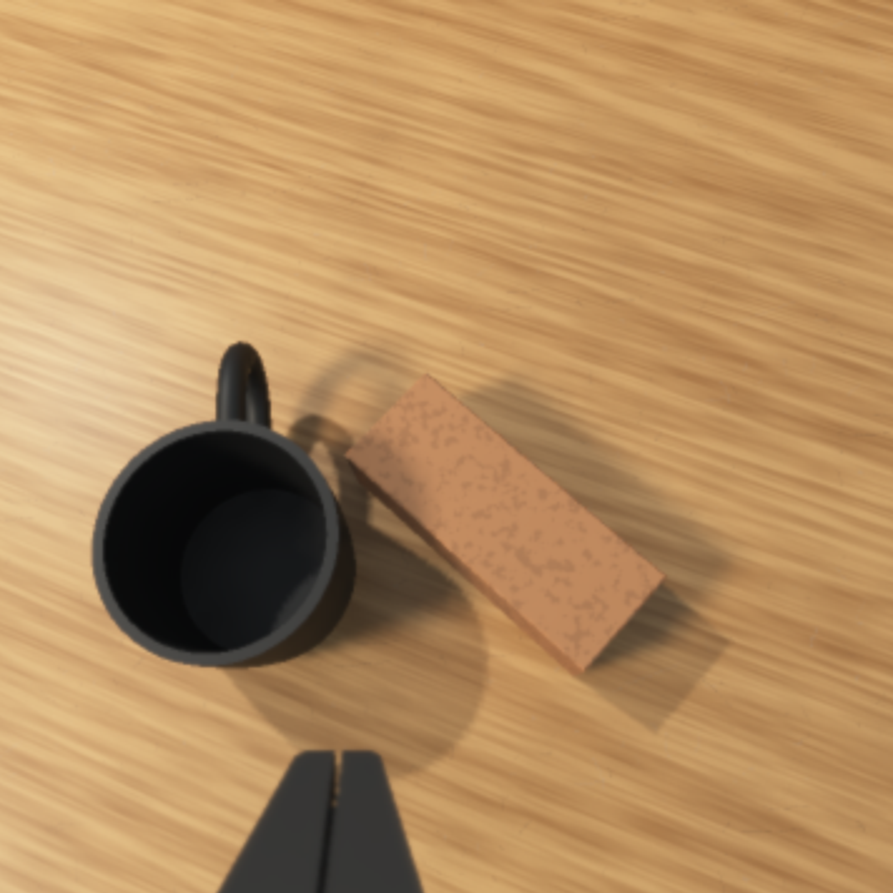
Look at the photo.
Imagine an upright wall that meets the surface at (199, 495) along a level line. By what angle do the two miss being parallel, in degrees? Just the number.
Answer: 5
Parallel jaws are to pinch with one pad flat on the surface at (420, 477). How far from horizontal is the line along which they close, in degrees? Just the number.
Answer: 90
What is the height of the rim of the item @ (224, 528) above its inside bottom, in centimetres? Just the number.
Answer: 6.1
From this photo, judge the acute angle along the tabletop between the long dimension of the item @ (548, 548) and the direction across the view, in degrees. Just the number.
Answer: 43
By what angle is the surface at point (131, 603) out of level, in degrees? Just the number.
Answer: 88
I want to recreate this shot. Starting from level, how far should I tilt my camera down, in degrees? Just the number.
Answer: 72
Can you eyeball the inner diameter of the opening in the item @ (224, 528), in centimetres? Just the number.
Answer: 7.0
